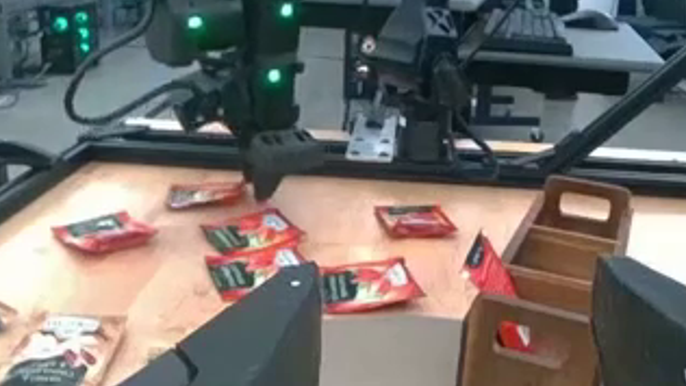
farther target (point column 122, row 144, point column 539, row 263):
point column 122, row 144
point column 587, row 89 z-depth (centimetres):
114.9
point column 446, row 367 distance from lens (centimetres):
44.3
distance from camera to point column 665, row 332 (centimetres):
8.0
